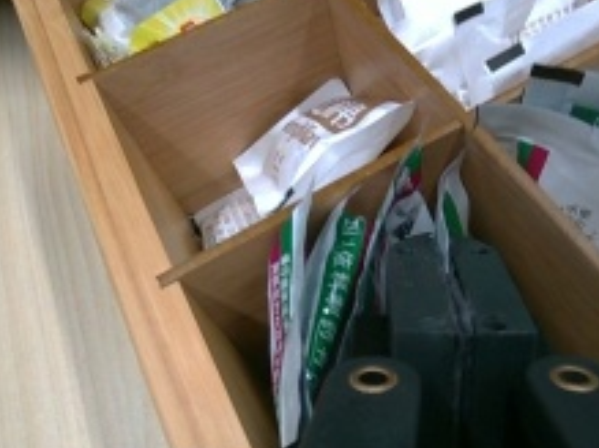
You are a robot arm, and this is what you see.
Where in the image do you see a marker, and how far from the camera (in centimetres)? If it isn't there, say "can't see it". can't see it
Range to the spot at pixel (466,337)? approx. 7.7 cm
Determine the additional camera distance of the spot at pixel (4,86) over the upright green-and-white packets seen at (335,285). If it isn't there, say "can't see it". approx. 19.5 cm
